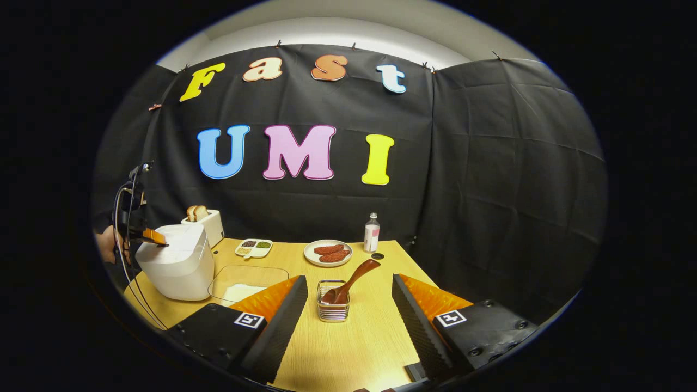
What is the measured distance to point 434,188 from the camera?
1.003 m

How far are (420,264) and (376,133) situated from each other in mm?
978

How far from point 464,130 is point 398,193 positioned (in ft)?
2.022

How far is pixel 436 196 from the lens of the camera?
988 mm

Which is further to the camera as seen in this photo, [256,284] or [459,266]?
[459,266]

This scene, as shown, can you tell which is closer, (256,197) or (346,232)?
(256,197)

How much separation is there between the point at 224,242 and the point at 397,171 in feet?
3.416

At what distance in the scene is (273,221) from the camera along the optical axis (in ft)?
2.798

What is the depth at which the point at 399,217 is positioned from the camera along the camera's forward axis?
3.422ft

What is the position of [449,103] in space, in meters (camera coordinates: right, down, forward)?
(0.672, -0.739, 0.868)

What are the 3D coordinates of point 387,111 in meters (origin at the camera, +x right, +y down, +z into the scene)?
(0.223, -0.600, 0.904)

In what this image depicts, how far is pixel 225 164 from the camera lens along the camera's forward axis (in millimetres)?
714

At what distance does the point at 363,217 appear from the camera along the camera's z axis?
97.6 centimetres

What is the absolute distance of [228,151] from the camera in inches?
27.73

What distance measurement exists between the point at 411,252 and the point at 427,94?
1.306 metres

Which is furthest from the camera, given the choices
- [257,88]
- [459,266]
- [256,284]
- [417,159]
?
[417,159]

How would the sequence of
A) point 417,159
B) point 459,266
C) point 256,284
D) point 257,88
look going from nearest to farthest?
1. point 256,284
2. point 257,88
3. point 459,266
4. point 417,159

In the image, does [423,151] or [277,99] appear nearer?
[277,99]

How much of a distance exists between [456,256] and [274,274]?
91.7cm

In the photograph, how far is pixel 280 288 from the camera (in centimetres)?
11.1

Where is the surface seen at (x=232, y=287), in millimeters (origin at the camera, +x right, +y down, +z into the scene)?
(-367, 308, 389)

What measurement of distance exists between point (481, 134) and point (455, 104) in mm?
321

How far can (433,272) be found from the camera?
0.925m
